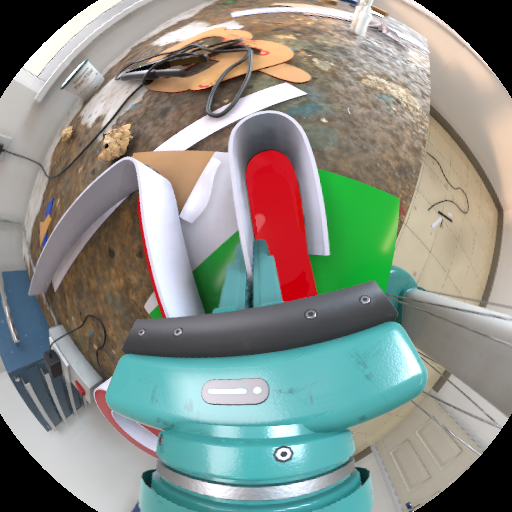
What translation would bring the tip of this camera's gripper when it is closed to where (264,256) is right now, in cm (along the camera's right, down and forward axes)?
(0.8, 0.4, -3.2)

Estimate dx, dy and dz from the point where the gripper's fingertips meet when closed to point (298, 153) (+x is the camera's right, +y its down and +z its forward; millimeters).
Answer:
(37, -81, -22)

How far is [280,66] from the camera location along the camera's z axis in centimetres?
16.4

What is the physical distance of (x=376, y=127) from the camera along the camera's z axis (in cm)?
15.8

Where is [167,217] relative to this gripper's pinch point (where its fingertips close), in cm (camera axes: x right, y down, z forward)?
(-8.1, -3.2, 0.1)

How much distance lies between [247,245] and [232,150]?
0.221 feet

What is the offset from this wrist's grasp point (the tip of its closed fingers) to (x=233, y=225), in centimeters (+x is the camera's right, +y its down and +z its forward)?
(-2.0, -2.6, 2.0)

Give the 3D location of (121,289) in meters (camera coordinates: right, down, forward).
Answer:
(-0.183, 0.046, 0.197)

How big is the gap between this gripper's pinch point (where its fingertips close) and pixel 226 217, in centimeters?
4.8

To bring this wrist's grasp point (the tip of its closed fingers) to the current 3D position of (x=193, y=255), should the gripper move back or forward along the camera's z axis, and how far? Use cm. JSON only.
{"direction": "forward", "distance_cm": 2.5}

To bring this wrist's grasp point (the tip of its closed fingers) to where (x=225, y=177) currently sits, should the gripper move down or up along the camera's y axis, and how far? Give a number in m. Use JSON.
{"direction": "up", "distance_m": 0.077}

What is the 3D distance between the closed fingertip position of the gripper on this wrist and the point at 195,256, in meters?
0.065

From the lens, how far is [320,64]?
160 mm

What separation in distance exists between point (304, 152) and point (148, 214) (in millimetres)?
128

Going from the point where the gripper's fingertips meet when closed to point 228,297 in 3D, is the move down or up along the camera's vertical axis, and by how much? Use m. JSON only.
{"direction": "down", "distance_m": 0.026}

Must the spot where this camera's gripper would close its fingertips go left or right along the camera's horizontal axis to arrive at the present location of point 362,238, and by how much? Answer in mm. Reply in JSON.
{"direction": "right", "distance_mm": 110}

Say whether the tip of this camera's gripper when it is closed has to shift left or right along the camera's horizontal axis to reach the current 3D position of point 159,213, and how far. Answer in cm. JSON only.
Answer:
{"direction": "left", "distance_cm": 8.2}

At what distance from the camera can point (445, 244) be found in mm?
803

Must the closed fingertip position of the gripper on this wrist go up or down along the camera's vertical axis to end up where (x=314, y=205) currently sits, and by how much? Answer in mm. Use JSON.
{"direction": "up", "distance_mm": 31}

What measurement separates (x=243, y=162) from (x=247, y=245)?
0.088 meters
